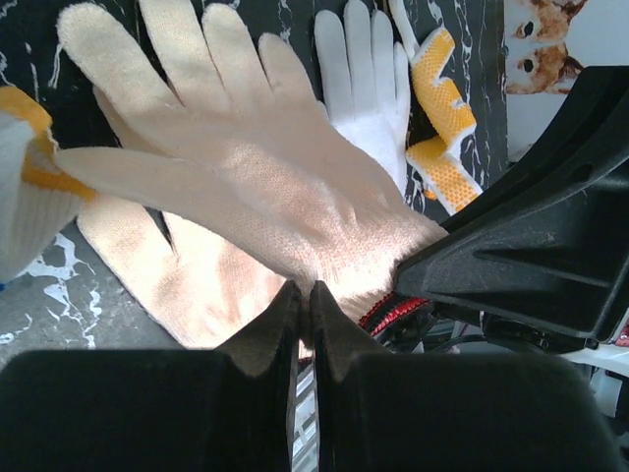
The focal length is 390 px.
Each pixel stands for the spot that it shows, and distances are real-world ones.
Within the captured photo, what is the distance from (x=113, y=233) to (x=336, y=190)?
0.371 feet

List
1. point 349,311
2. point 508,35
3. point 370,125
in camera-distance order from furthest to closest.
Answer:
point 508,35, point 370,125, point 349,311

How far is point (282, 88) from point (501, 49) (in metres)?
0.411

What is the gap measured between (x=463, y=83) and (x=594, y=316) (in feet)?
1.170

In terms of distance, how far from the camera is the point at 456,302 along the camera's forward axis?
0.164m

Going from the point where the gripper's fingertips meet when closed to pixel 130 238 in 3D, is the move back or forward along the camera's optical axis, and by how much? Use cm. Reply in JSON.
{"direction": "forward", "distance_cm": 4.7}

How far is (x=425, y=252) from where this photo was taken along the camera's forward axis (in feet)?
0.530

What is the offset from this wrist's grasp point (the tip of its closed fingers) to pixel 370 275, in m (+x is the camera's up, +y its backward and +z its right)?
(0.004, -0.010, 0.027)

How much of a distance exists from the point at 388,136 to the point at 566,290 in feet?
0.685

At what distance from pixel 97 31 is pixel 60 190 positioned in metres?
0.074

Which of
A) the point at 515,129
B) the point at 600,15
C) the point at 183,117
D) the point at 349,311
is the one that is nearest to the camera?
the point at 349,311

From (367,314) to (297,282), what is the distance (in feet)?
0.126

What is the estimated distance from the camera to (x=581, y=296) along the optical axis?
0.154 m

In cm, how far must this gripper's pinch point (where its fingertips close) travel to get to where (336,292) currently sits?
1.3

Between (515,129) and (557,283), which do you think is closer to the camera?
(557,283)

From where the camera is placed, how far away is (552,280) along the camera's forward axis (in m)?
0.158

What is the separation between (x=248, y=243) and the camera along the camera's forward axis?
0.142 m

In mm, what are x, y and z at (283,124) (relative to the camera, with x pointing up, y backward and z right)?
(62, -206, -13)

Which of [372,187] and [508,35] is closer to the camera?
[372,187]

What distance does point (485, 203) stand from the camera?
162mm

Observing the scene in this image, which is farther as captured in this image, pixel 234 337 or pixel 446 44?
pixel 446 44

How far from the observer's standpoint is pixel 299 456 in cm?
32.4

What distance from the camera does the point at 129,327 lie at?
8.16 inches

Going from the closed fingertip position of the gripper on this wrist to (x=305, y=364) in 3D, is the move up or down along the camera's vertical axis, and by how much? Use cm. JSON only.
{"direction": "down", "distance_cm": 8.2}

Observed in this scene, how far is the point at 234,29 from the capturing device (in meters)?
0.215

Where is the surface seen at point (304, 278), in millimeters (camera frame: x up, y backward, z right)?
(-14, -142, -1)

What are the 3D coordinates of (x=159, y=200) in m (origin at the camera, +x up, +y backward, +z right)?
(0.014, -0.135, -0.052)
